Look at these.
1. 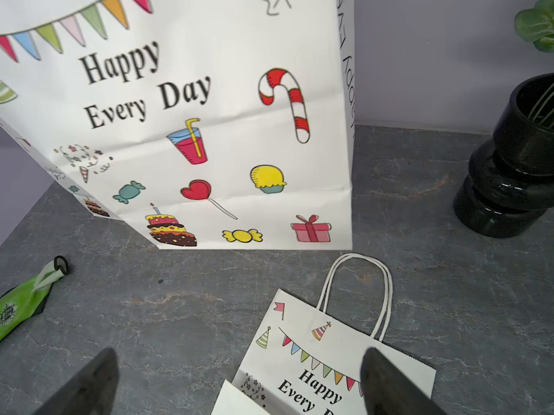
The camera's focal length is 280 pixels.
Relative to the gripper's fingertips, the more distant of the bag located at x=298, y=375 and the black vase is the black vase.
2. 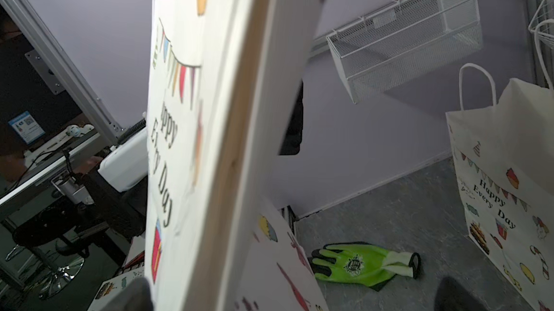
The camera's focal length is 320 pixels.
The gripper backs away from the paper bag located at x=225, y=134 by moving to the right.
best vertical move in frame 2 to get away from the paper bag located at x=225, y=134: down
